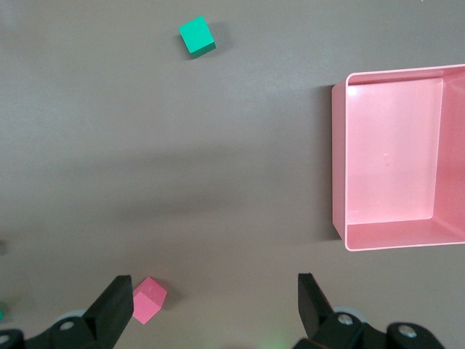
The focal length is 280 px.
The green cube at pixel (197, 35) has a width of 5 cm.
The distance from the camera to the pink bin is 55 cm.
Between the green cube at pixel (197, 35) and the red cube at pixel (150, 299), the lens is nearest to the green cube.
